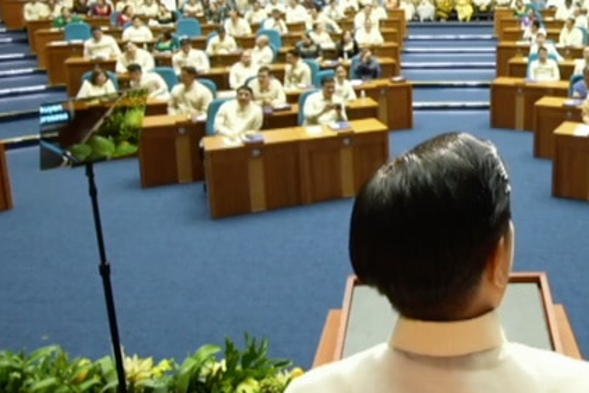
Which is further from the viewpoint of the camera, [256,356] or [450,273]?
[256,356]

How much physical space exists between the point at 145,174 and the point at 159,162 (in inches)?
7.6

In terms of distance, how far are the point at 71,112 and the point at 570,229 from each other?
458cm

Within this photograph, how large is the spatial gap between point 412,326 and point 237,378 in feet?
7.34

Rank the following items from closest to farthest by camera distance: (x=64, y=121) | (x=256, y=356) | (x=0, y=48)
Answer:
1. (x=64, y=121)
2. (x=256, y=356)
3. (x=0, y=48)

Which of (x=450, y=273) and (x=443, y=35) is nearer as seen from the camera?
(x=450, y=273)

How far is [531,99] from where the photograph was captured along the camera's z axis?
8550 mm

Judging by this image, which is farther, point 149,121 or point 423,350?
point 149,121

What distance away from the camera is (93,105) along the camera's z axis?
102 inches

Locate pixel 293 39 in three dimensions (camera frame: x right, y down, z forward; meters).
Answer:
(-0.01, -2.87, 12.32)

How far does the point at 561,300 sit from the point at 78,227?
4180mm

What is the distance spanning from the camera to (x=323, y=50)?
10747 mm

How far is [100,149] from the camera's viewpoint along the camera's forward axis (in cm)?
252

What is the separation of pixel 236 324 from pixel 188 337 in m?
0.31

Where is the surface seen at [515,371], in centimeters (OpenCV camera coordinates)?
(27, 21, 84)

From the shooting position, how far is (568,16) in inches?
491

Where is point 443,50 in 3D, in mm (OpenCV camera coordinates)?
(2979, -2902, 13213)

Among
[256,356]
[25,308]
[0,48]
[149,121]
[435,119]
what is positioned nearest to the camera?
[256,356]

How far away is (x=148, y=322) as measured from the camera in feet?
15.3

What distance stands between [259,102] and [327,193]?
1414 millimetres

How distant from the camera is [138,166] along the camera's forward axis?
8.02 meters

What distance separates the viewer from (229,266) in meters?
5.45

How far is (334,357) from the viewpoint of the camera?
2.76m
